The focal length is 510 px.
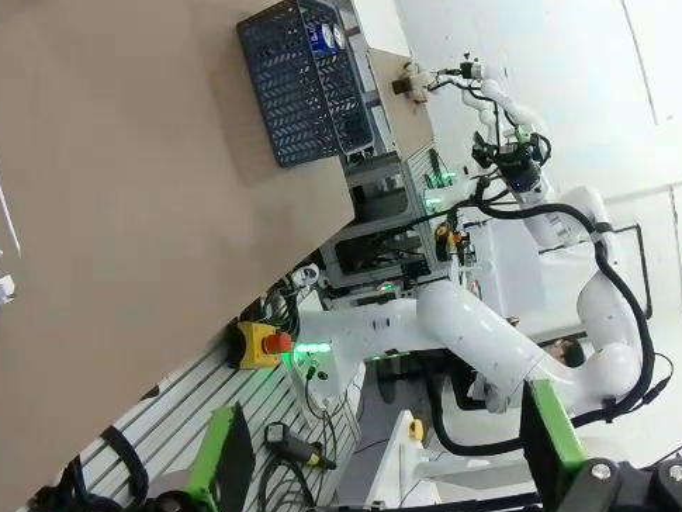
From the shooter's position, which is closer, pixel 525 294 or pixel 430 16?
pixel 525 294

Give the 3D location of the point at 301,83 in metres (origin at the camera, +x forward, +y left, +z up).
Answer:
(0.822, 0.068, 0.289)

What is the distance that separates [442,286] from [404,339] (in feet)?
0.446

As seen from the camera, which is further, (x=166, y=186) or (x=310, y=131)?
(x=310, y=131)

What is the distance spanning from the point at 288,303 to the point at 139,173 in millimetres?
565

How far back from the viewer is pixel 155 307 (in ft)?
1.789

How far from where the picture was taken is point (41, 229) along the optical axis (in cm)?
41.8

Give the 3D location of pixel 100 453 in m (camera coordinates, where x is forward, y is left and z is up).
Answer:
(0.566, 0.309, -0.248)

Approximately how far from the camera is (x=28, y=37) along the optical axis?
41.9 centimetres

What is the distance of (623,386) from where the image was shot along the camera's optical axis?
2.563ft

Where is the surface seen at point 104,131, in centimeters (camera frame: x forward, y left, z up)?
(51.5, 26.4, 13.8)

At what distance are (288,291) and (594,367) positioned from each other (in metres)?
0.635

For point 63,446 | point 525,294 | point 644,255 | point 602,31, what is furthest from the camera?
point 644,255

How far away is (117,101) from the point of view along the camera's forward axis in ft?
1.767

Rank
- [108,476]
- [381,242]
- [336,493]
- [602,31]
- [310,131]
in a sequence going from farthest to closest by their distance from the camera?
[602,31] > [381,242] > [336,493] > [310,131] > [108,476]

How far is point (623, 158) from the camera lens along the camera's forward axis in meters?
3.804

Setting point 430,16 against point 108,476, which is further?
point 430,16

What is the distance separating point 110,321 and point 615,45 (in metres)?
4.370

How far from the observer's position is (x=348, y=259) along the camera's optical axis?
129.89 inches

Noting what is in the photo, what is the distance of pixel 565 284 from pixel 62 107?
4.062m

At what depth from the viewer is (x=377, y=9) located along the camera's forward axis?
2774 millimetres

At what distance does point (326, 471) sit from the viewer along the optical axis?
107.7 centimetres

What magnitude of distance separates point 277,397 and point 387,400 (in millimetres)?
2878
